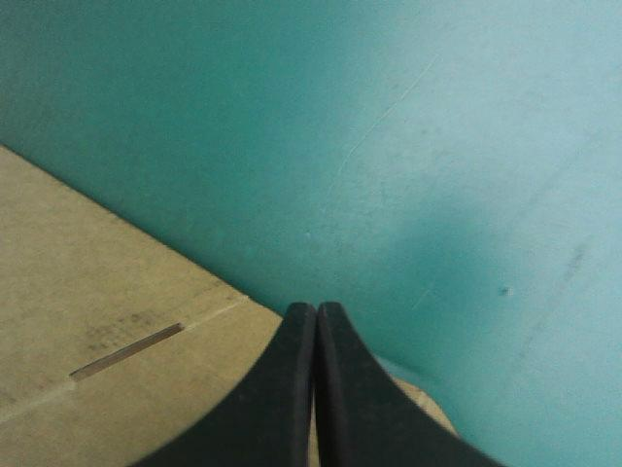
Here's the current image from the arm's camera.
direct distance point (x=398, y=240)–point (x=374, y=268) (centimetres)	2
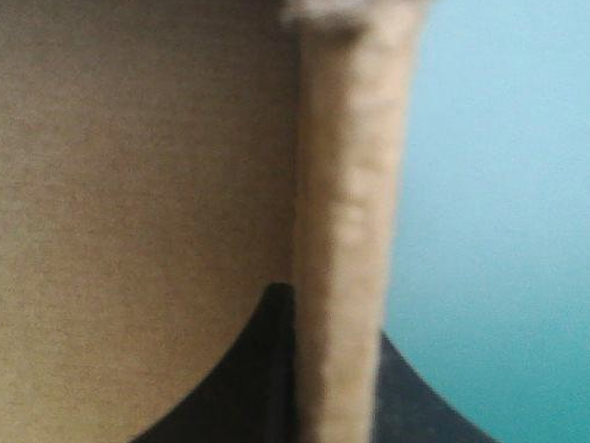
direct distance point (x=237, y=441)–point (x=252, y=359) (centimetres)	2
